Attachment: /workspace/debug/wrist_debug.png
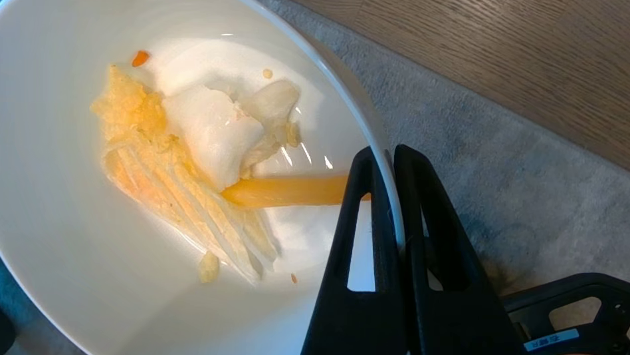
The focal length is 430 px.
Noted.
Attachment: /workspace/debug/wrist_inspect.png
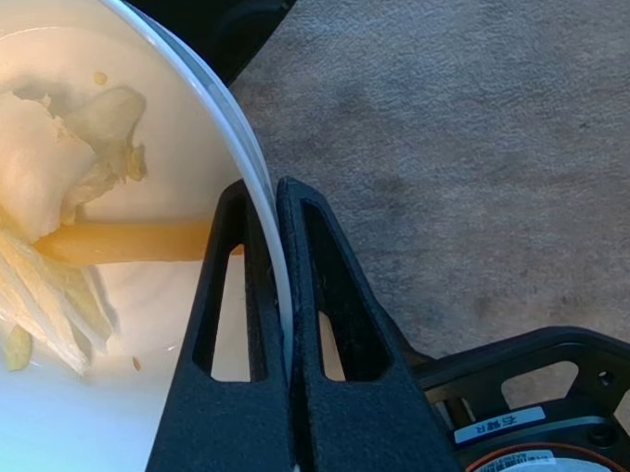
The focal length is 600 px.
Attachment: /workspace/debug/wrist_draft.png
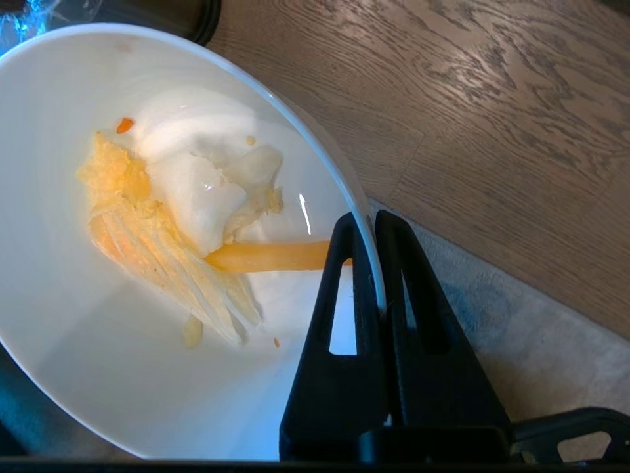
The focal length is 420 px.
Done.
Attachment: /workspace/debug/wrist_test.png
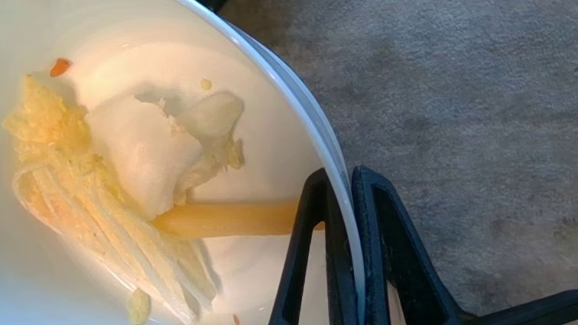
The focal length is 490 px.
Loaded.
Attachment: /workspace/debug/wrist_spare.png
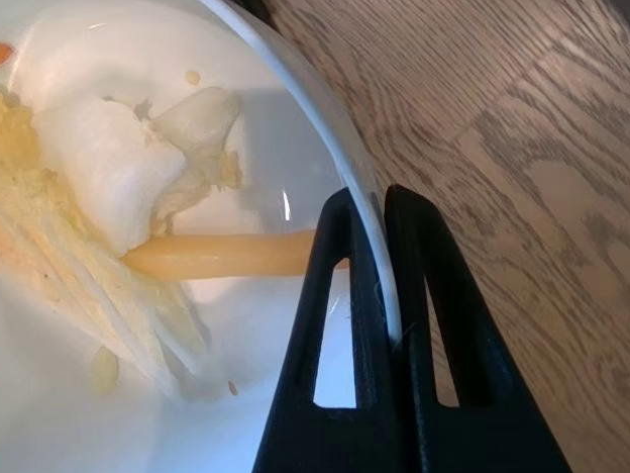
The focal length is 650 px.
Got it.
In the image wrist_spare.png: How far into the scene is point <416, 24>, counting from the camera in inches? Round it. 20 inches.
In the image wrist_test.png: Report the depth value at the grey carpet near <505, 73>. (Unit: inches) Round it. 28 inches.
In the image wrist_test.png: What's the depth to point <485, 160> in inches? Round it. 29 inches.
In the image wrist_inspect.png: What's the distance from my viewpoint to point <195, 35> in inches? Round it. 12 inches.
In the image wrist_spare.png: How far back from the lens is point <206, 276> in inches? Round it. 6 inches.
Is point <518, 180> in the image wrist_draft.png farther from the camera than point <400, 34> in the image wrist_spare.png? Yes.
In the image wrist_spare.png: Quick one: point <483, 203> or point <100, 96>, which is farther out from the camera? Point <483, 203>.
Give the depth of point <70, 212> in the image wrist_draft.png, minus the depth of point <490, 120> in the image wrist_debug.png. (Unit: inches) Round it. -23 inches.
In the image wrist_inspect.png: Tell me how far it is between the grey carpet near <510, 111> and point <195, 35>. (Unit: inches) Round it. 21 inches.
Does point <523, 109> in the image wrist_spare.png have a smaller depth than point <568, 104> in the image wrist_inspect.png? Yes.
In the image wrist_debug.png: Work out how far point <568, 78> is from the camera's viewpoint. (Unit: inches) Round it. 26 inches.
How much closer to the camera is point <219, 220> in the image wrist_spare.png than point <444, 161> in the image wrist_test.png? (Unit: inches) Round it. 24 inches.
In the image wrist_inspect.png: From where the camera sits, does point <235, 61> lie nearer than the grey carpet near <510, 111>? Yes.
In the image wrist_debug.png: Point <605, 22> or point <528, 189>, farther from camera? Point <528, 189>.
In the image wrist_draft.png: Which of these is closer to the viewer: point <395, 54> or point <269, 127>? Point <269, 127>.
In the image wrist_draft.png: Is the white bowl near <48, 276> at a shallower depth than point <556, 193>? Yes.
